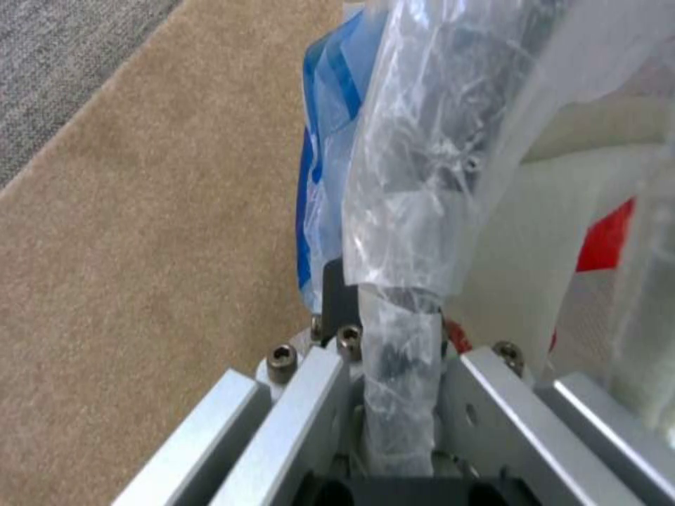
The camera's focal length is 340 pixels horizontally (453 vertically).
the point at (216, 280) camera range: 40cm
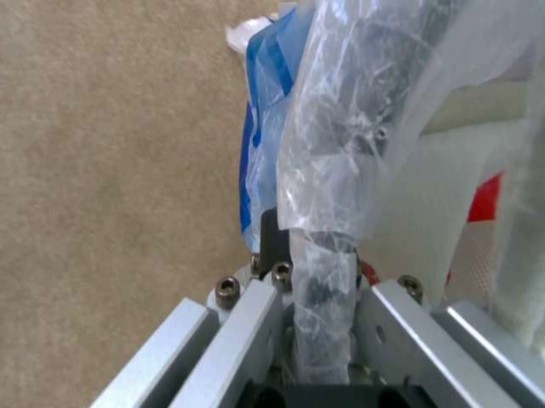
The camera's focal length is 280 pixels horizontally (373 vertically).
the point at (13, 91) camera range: 39cm
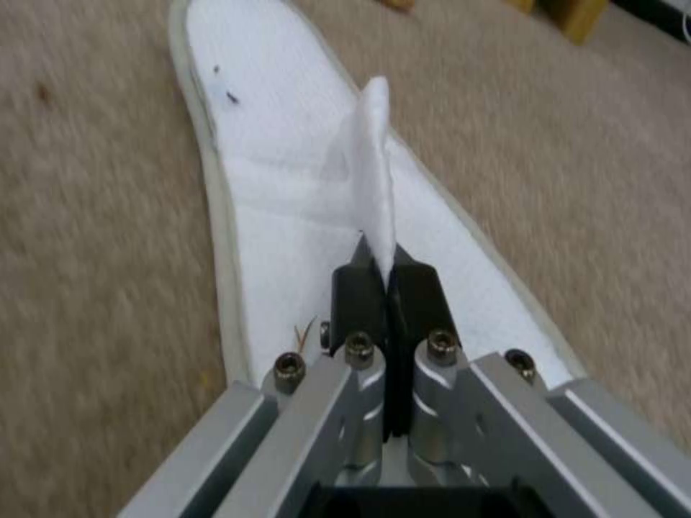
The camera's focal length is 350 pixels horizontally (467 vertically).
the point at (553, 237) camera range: 23cm
